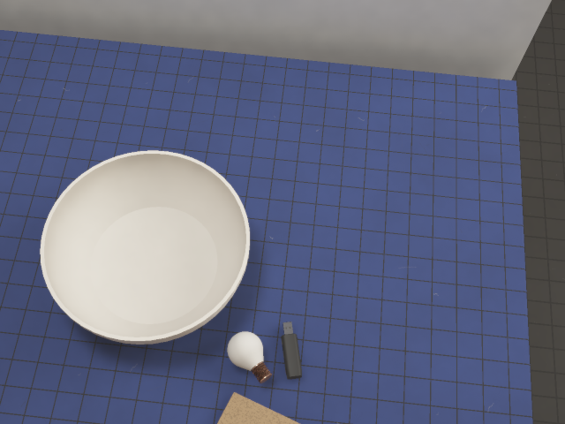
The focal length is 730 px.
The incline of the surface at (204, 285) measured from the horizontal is 0 deg.
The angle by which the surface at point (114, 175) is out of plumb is 19 deg.
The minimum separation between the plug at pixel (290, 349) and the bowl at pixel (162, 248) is 5.6 centimeters.
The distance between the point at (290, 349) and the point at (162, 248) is 15.7 centimeters.
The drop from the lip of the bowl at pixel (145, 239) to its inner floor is 5.4 centimeters.
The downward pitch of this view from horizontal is 64 deg.
